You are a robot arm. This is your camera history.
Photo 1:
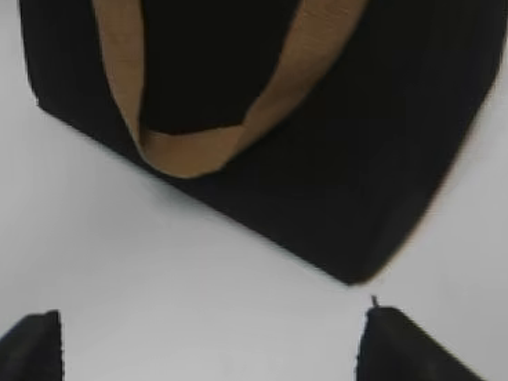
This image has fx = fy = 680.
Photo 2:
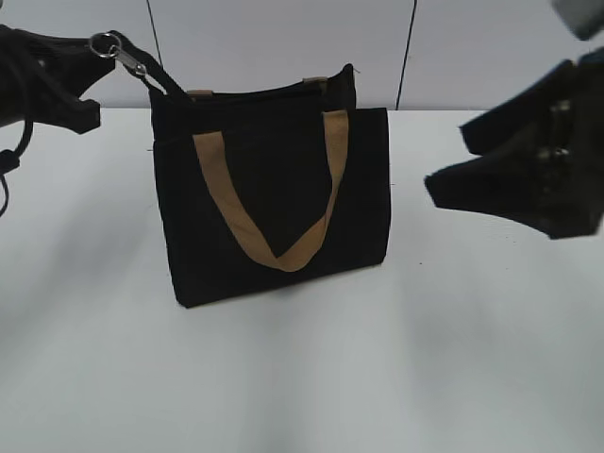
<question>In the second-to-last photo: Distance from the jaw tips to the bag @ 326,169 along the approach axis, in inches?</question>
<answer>roughly 8.5 in</answer>
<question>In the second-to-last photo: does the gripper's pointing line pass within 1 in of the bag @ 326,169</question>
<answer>no</answer>
